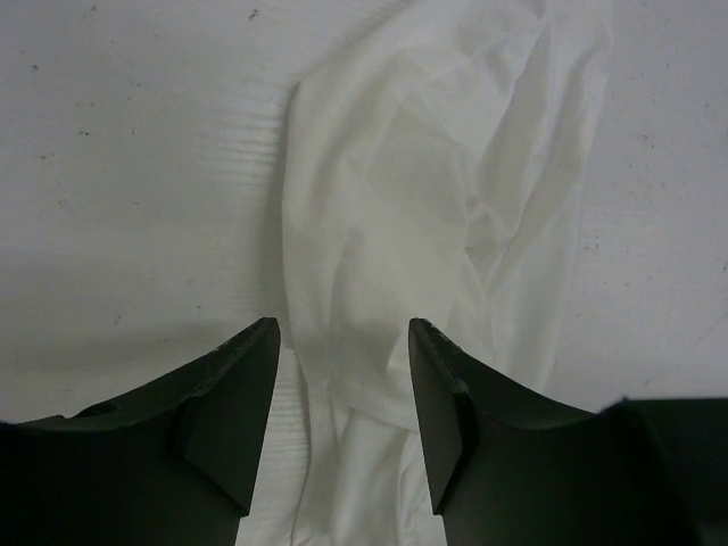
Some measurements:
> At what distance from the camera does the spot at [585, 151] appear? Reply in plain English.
The spot at [585, 151] appears at a camera distance of 24.0 centimetres.
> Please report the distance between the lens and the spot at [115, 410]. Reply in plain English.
The spot at [115, 410] has a depth from the camera of 7.4 centimetres.
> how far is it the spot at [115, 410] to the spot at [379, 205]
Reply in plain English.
The actual distance between the spot at [115, 410] and the spot at [379, 205] is close to 14.1 centimetres.
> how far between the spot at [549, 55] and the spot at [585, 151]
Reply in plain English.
In the real scene, the spot at [549, 55] and the spot at [585, 151] are separated by 5.4 centimetres, point to point.
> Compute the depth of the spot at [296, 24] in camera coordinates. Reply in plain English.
The estimated depth of the spot at [296, 24] from the camera is 17.7 centimetres.
